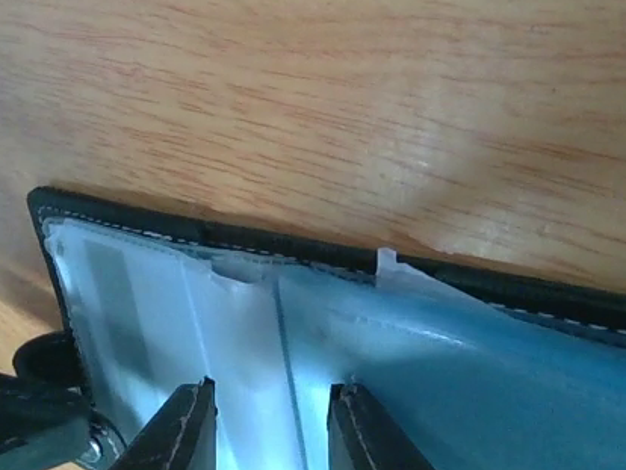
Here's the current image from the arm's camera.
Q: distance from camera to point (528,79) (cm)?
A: 6.8
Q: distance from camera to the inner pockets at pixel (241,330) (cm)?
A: 10.3
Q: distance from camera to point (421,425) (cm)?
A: 9.1
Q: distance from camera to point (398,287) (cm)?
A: 8.8
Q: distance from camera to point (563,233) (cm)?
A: 7.4
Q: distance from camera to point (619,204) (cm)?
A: 6.9
